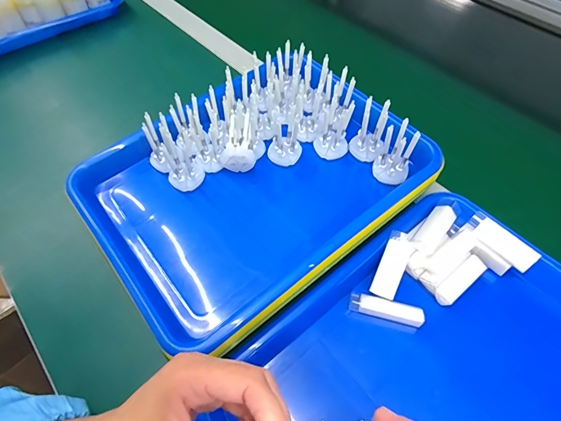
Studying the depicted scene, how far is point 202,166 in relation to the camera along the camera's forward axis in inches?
15.69

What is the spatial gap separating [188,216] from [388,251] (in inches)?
7.98

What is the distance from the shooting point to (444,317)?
36.6 centimetres

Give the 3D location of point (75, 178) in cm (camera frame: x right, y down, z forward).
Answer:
(-21.7, -3.4, 37.4)

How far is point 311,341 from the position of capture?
1.102 feet

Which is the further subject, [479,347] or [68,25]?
[68,25]

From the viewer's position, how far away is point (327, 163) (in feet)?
1.363

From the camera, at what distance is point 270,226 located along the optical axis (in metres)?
0.374

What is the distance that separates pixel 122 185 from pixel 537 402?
44.3 centimetres

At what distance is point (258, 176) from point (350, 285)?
151 millimetres

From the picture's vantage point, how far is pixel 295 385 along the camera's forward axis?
322 mm

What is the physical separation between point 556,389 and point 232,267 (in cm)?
29.5

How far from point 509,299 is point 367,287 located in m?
0.138

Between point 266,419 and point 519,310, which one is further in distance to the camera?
point 519,310

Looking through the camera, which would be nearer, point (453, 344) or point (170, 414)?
point (170, 414)

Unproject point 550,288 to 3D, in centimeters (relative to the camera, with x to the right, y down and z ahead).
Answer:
(25.2, 7.3, 36.1)

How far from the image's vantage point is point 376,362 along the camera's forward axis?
336mm

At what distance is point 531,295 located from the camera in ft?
1.195

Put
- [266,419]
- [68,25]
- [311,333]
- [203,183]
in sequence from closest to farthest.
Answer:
[266,419]
[311,333]
[203,183]
[68,25]

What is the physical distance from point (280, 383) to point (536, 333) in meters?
0.239

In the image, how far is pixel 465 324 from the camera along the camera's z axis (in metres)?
0.365

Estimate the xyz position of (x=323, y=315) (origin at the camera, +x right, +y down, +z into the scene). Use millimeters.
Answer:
(40, 98, 346)

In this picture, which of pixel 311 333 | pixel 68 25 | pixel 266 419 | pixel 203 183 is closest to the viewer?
pixel 266 419
